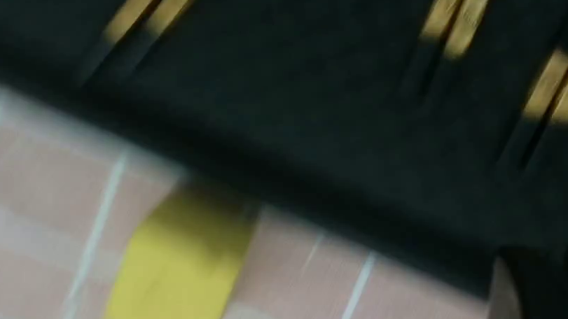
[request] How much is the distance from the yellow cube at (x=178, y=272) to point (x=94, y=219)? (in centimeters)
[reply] 4.9
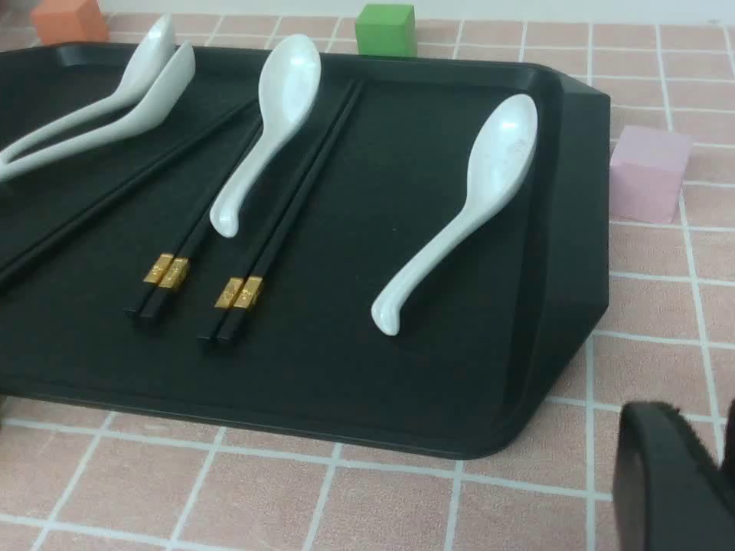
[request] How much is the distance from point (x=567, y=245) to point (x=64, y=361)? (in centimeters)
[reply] 23.3
